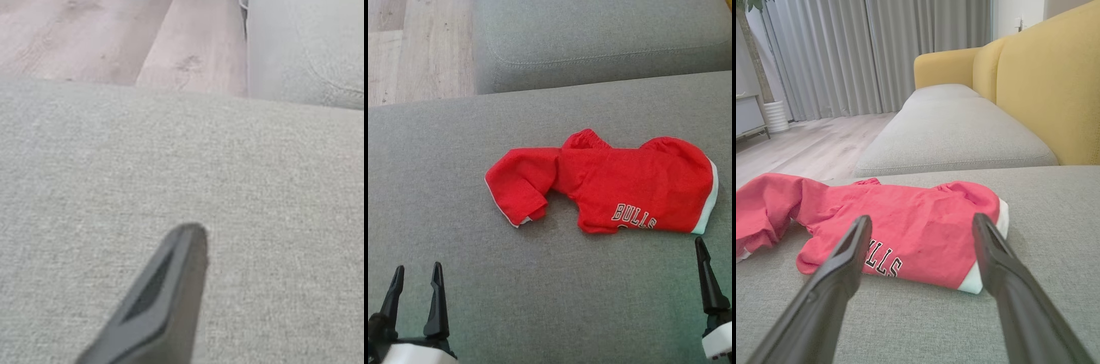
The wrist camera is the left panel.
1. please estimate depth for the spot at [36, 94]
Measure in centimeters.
~42 centimeters
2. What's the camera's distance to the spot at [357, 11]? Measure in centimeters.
~80 centimeters
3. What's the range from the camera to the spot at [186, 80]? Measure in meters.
~1.51 meters
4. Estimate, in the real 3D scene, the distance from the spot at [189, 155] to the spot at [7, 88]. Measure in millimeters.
~160 millimeters
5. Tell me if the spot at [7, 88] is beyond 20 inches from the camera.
No
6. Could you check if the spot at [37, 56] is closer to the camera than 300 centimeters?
Yes
